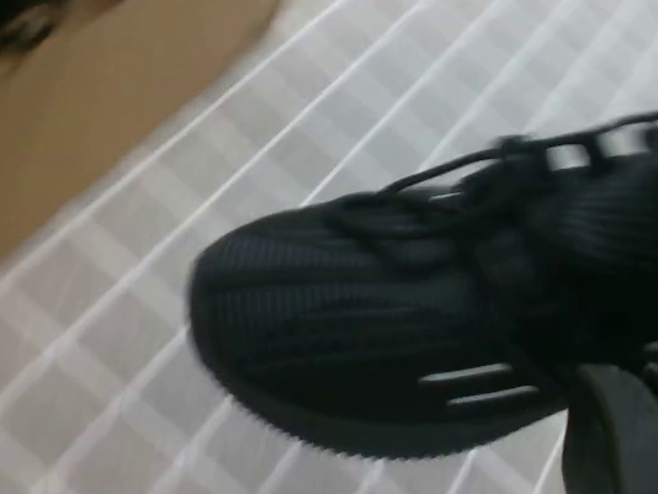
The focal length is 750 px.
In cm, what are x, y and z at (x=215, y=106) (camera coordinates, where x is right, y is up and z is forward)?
(-6.7, 8.2, 44.4)

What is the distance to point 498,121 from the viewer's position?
0.510 metres

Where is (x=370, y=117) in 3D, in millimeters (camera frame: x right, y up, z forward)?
(26, 82, 477)

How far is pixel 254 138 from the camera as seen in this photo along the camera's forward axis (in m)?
0.443

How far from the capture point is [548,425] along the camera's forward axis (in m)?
0.413

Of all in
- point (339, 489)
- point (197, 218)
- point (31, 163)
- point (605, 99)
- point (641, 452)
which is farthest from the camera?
point (605, 99)

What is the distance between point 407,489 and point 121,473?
0.453 feet

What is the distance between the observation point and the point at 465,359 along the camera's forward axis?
0.749 feet

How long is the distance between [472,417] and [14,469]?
20.6cm

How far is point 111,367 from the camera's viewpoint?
0.357 meters

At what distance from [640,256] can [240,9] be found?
0.866ft

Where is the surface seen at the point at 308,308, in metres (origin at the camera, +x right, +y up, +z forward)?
(-0.006, -0.019, 0.231)

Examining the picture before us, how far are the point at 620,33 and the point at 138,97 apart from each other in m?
0.404

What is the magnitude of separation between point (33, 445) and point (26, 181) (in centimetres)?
11.5

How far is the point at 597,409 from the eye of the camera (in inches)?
3.69

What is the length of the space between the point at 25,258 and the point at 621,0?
1.639ft

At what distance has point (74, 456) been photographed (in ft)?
1.096

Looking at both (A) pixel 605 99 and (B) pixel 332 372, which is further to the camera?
(A) pixel 605 99

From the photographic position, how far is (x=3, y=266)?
1.192 feet

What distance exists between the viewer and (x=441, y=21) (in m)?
0.536

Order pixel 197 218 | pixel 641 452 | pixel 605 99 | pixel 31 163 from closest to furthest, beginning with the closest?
pixel 641 452, pixel 31 163, pixel 197 218, pixel 605 99

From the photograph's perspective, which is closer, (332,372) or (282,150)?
(332,372)

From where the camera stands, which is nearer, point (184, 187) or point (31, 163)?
point (31, 163)
